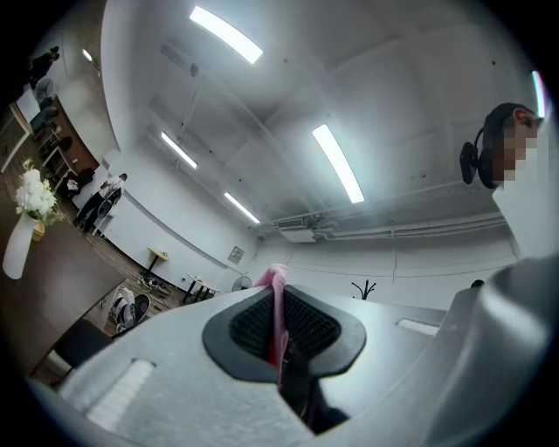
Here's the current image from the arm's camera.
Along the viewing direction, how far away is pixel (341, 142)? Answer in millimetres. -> 1968 millimetres
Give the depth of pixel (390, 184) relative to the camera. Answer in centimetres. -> 210.7 centimetres
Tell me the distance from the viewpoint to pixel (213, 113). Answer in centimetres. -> 218.9 centimetres
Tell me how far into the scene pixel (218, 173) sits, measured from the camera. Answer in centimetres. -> 333.4 centimetres
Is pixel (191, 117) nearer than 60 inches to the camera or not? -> Nope
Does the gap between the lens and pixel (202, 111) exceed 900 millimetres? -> Yep
